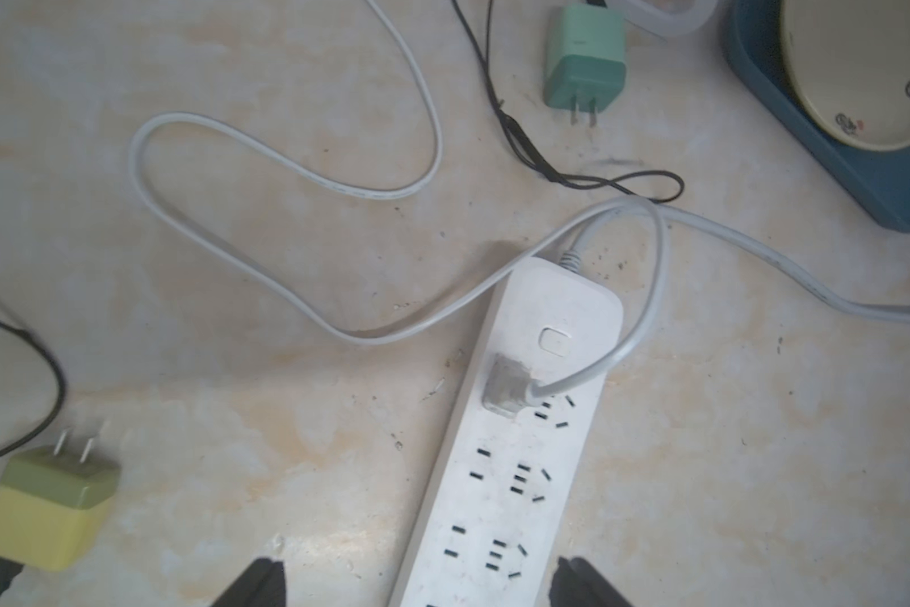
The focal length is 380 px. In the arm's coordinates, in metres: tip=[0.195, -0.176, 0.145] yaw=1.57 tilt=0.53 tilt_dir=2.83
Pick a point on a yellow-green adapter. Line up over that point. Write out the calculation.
Yellow-green adapter: at (47, 514)
Where the gripper would land: (361, 438)
Gap right in the picture ~ -0.147 m
Gap up in the picture ~ -0.023 m
Picture right, in the arm's axes = (cos(yaw), sin(yaw)) = (cos(1.57), sin(1.57)) = (0.001, 1.000)
Picture up, in the arm's axes = (-sin(yaw), cos(yaw)) = (-1.000, 0.001)
Move = gap right * picture right + gap up * picture up = -0.147 * (0.001, 1.000) + (-0.023) * (-1.000, 0.001) = (0.023, -0.147) m
Goal = tip + move = (0.195, -0.176) + (0.023, -0.147) = (0.218, -0.323) m
Length of the move = sqrt(0.023**2 + (-0.147)**2) = 0.149 m
Already lined up (within 0.02 m)? 0.149 >= 0.02, so no
